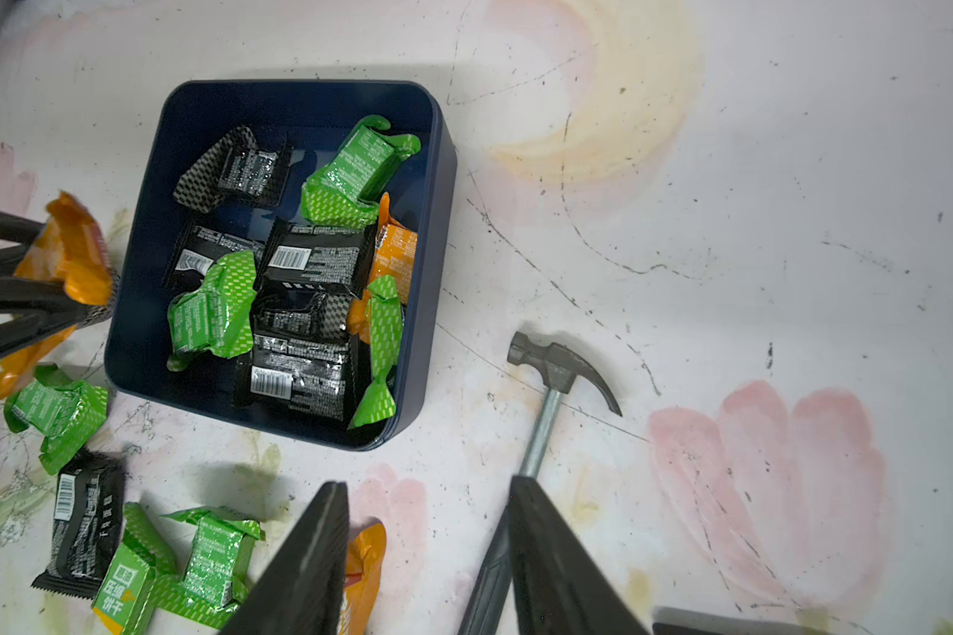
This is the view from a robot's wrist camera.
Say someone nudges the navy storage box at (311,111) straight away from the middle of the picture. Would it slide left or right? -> left
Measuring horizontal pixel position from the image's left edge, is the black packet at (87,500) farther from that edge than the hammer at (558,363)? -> no
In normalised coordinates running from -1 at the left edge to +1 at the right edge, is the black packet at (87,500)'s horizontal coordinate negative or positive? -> negative
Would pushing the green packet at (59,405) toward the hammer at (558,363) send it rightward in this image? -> yes
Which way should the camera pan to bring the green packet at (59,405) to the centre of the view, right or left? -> left
